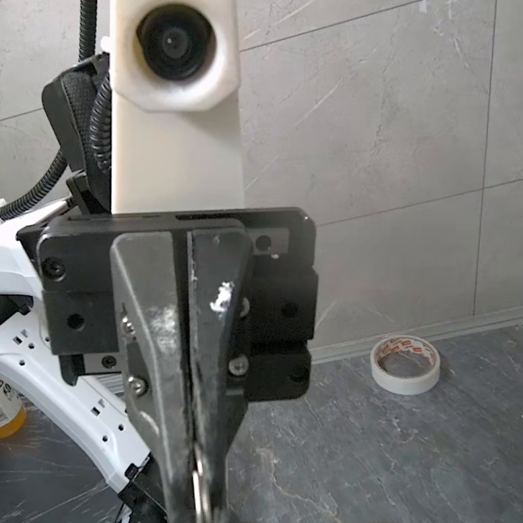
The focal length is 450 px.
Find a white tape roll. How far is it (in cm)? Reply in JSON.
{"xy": [407, 385], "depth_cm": 61.8}
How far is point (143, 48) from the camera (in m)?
0.121
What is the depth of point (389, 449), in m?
0.563
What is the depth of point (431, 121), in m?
0.621
